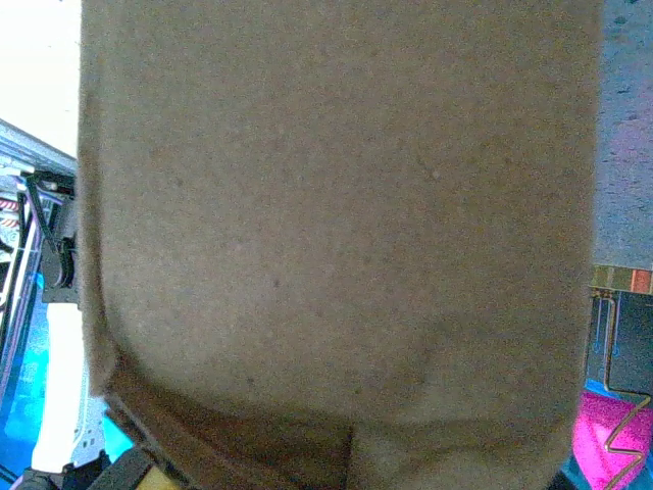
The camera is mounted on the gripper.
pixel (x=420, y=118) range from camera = 0.06 meters
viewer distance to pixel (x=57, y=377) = 0.49 meters
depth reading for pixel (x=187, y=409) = 0.07 meters
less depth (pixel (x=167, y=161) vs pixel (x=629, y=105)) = pixel (x=167, y=161)
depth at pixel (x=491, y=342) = 0.06 meters
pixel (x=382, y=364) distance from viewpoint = 0.06 meters
